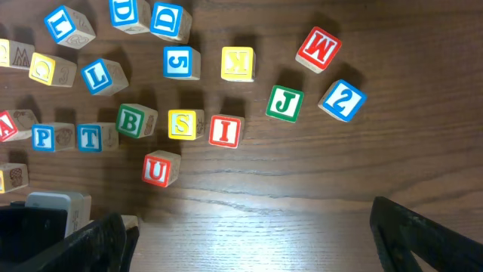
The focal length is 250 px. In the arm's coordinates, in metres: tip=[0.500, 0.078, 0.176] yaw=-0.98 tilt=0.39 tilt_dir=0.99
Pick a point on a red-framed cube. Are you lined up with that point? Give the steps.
Red-framed cube: pixel (227, 125)
Spot straight below the gripper: (265, 154)
Error right in the picture ≈ -0.037 m
Error up in the picture ≈ 0.033 m
Picture right, in the arm's axes = (cos(yaw), sin(yaw)) = (cos(-0.98), sin(-0.98)) = (0.557, -0.830)
Picture up, in the arm's axes = (-sin(yaw), cos(yaw)) = (0.830, 0.557)
Move = error right · picture right + error up · picture up = -0.037 · (0.557, -0.830) + 0.033 · (0.830, 0.557) = (0.007, 0.049) m
New position = tip + move = (0.500, 0.078) + (0.007, 0.049) = (0.507, 0.127) m
Distance to move = √(0.007² + 0.049²) = 0.049 m
Lined up (within 0.02 m)? 0.049 ≥ 0.02, so no
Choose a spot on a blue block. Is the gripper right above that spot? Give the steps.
Blue block: pixel (59, 23)
Spot straight below the gripper: (265, 154)
Error right in the picture ≈ -0.221 m
Error up in the picture ≈ 0.140 m
Picture right, in the arm's axes = (cos(yaw), sin(yaw)) = (cos(-0.98), sin(-0.98)) = (0.557, -0.830)
Picture up, in the arm's axes = (-sin(yaw), cos(yaw)) = (0.830, 0.557)
Move = error right · picture right + error up · picture up = -0.221 · (0.557, -0.830) + 0.140 · (0.830, 0.557) = (-0.007, 0.261) m
New position = tip + move = (0.500, 0.078) + (-0.007, 0.261) = (0.493, 0.339) m
Distance to move = √((-0.007)² + 0.261²) = 0.261 m
Lined up (within 0.02 m)? 0.261 ≥ 0.02, so no
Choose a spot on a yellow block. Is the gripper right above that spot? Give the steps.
Yellow block: pixel (42, 65)
Spot straight below the gripper: (265, 154)
Error right in the picture ≈ -0.247 m
Error up in the picture ≈ 0.097 m
Picture right, in the arm's axes = (cos(yaw), sin(yaw)) = (cos(-0.98), sin(-0.98)) = (0.557, -0.830)
Picture up, in the arm's axes = (-sin(yaw), cos(yaw)) = (0.830, 0.557)
Move = error right · picture right + error up · picture up = -0.247 · (0.557, -0.830) + 0.097 · (0.830, 0.557) = (-0.057, 0.259) m
New position = tip + move = (0.500, 0.078) + (-0.057, 0.259) = (0.443, 0.337) m
Distance to move = √((-0.057)² + 0.259²) = 0.265 m
Lined up (within 0.02 m)? 0.265 ≥ 0.02, so no
